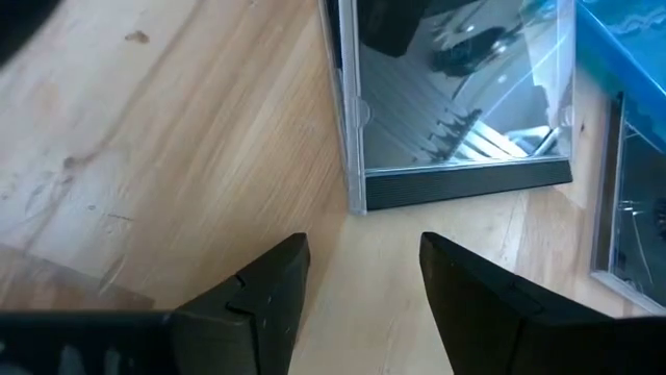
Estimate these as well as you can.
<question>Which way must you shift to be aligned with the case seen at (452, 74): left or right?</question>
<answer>Right</answer>
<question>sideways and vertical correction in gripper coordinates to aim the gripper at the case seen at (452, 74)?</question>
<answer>4.3 centimeters right, 5.3 centimeters up</answer>
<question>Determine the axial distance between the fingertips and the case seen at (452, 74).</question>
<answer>6.6 centimeters</answer>
